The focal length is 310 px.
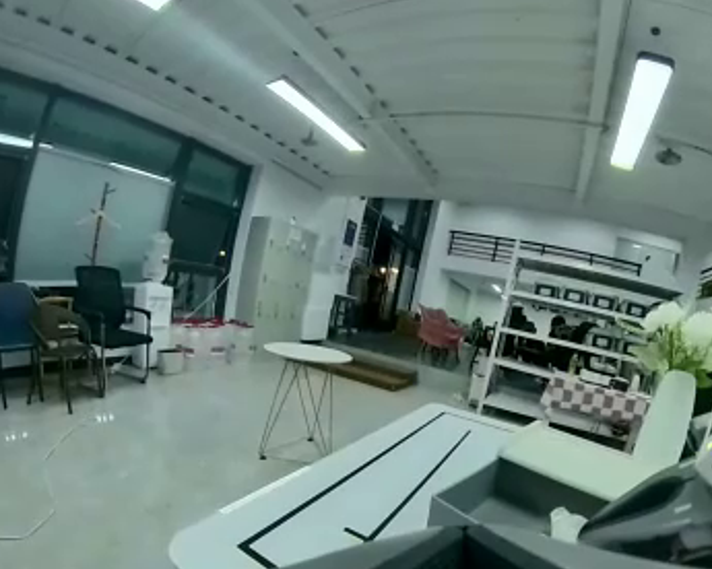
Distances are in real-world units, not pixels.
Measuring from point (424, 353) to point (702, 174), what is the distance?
14.526ft

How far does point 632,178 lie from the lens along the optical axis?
7.585 feet

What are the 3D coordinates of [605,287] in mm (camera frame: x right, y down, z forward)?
(2445, -93, 2493)

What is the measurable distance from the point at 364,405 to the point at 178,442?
5.301 ft

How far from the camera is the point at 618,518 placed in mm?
139

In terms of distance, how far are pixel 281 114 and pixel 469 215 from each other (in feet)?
9.842

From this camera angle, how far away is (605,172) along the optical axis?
2.441 meters

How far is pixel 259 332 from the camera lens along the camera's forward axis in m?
4.042

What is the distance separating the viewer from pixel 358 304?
192.97 inches

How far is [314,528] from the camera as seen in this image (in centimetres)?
23.1

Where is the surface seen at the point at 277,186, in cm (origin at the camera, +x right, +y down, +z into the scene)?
(-108.7, -134.4, 447.2)

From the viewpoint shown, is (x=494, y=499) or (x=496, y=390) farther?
(x=496, y=390)

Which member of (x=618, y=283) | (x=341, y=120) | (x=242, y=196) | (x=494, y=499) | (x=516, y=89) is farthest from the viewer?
(x=242, y=196)

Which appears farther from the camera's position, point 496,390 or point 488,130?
point 496,390

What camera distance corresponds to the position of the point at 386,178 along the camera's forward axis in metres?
4.378

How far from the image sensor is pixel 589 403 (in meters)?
1.439

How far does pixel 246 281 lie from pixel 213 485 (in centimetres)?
306.2

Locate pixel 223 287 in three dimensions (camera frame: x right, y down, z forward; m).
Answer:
(-1.789, -0.001, 4.354)

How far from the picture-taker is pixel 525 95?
80.94 inches

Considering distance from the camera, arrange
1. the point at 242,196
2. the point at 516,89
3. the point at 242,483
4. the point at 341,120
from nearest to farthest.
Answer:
1. the point at 242,483
2. the point at 516,89
3. the point at 341,120
4. the point at 242,196

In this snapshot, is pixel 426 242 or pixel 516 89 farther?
pixel 426 242

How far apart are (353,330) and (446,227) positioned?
85.88 inches

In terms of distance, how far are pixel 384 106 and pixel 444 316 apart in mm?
3022
